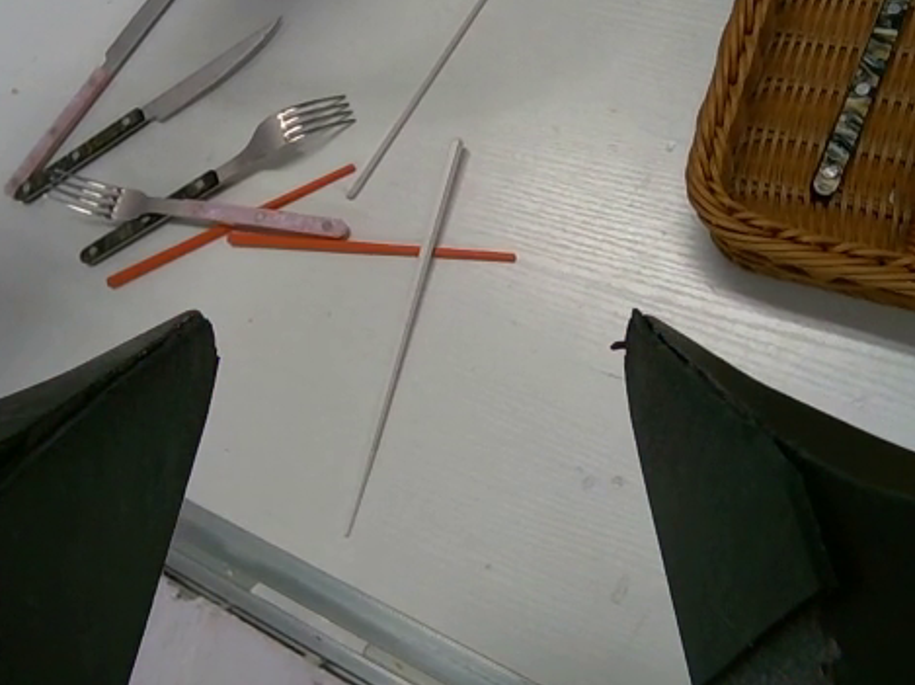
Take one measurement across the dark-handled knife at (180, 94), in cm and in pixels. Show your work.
True span: about 22.3 cm
Endpoints: (17, 198), (272, 37)
Span in pixels = sqrt((272 - 17)^2 + (198 - 37)^2) = 302 px
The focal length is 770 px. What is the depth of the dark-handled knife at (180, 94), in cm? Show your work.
Depth = focal length * true span / span in pixels = 770 * 22.3 / 302 = 56.9 cm
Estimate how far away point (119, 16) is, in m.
0.569
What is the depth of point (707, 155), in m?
0.350
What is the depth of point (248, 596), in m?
0.433
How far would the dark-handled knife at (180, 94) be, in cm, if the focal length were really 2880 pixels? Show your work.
Depth = focal length * true span / span in pixels = 2880 * 22.3 / 302 = 212.7 cm
